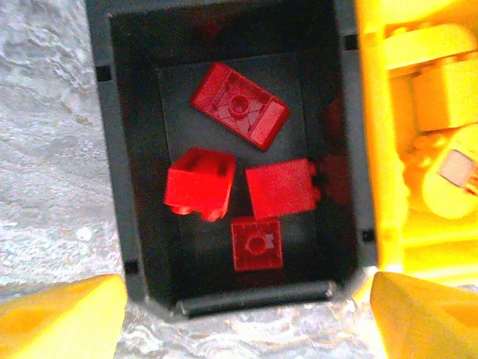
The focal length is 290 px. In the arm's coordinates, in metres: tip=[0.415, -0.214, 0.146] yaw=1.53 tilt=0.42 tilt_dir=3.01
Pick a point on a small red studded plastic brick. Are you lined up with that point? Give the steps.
Small red studded plastic brick: pixel (256, 238)
Going straight down, the gripper lands at: (240, 229)
Gap right in the picture ≈ 0.010 m
Gap up in the picture ≈ -0.008 m
Picture right, in the arm's axes = (cos(yaw), sin(yaw)) = (cos(1.53), sin(1.53)) = (0.041, 0.999)
Picture up, in the arm's axes = (-sin(yaw), cos(yaw)) = (-0.999, 0.041)
Move = gap right × picture right + gap up × picture up = 0.010 × (0.041, 0.999) + (-0.008) × (-0.999, 0.041) = (0.008, 0.010) m
New position = tip + move = (0.415, -0.214) + (0.008, 0.010) = (0.423, -0.204) m
Length of the move = √(0.008² + 0.010²) = 0.013 m
Lined up (within 0.02 m)? 0.013 < 0.02, so yes
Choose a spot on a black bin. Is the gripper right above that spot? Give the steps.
Black bin: pixel (154, 48)
Going straight down, the gripper lands at: (240, 229)
Gap right in the picture ≈ -0.048 m
Gap up in the picture ≈ 0.108 m
Picture right, in the arm's axes = (cos(yaw), sin(yaw)) = (cos(1.53), sin(1.53)) = (0.041, 0.999)
Picture up, in the arm's axes = (-sin(yaw), cos(yaw)) = (-0.999, 0.041)
Move = gap right × picture right + gap up × picture up = -0.048 × (0.041, 0.999) + 0.108 × (-0.999, 0.041) = (-0.110, -0.044) m
New position = tip + move = (0.415, -0.214) + (-0.110, -0.044) = (0.305, -0.258) m
Length of the move = √((-0.110)² + (-0.044)²) = 0.118 m
Lined up (within 0.02 m)? 0.118 ≥ 0.02, so no
